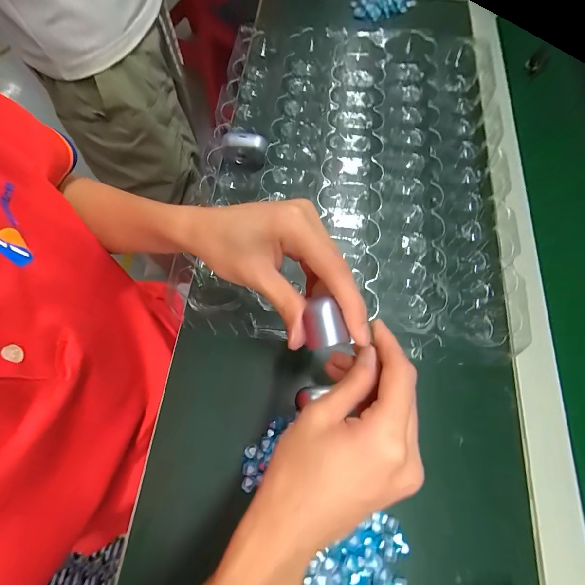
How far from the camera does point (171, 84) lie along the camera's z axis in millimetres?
521

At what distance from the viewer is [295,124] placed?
16.50 inches

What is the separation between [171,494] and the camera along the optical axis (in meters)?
0.323

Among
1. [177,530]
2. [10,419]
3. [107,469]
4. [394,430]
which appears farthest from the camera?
[177,530]

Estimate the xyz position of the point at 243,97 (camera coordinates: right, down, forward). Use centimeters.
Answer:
(-7.3, -29.2, 44.8)

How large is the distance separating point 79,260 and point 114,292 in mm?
54

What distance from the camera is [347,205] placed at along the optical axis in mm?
370

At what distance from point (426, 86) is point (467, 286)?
0.912 feet

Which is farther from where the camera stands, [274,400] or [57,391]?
[274,400]

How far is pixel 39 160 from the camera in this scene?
0.240 meters

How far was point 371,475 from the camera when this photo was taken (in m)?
0.146

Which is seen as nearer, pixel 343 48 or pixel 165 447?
pixel 165 447

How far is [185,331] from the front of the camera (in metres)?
0.321

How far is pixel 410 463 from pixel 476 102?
0.468 m

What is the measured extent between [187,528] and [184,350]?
184mm

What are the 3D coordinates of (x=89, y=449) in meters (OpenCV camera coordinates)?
(-0.169, 0.131, 0.250)

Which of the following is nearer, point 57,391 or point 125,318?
point 57,391

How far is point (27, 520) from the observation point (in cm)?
19.0

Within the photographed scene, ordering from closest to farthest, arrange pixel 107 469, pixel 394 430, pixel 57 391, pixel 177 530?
1. pixel 394 430
2. pixel 57 391
3. pixel 107 469
4. pixel 177 530

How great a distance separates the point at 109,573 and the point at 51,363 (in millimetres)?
815

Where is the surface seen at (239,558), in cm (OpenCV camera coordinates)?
(-2.8, 14.2, 16.0)

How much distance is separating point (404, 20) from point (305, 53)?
22.3cm

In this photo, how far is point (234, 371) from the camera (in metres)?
0.343
